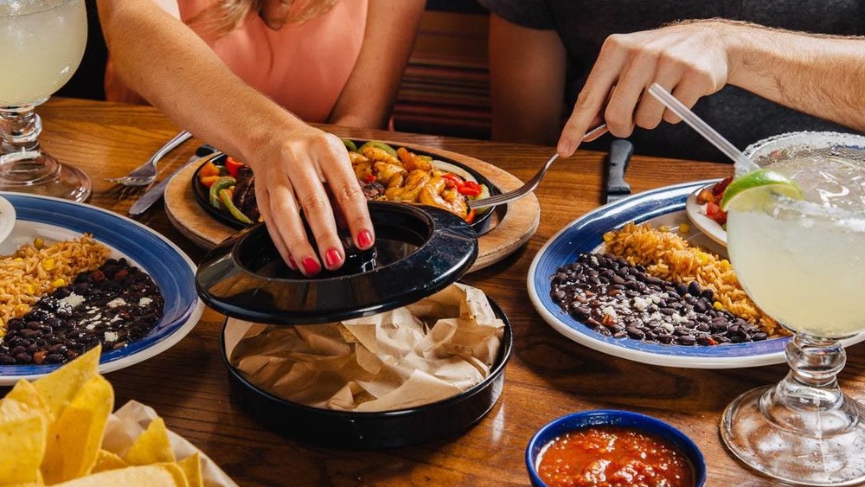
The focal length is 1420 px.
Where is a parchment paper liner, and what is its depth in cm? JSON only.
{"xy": [375, 354], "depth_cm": 90.2}
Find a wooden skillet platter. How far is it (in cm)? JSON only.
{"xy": [490, 242], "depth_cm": 113.2}
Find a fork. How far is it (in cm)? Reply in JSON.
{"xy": [533, 181], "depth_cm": 120.2}
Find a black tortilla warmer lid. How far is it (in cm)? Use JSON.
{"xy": [351, 287], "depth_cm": 85.3}
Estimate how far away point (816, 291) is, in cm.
84.3
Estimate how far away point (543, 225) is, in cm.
120.8
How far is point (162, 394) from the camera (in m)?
0.958
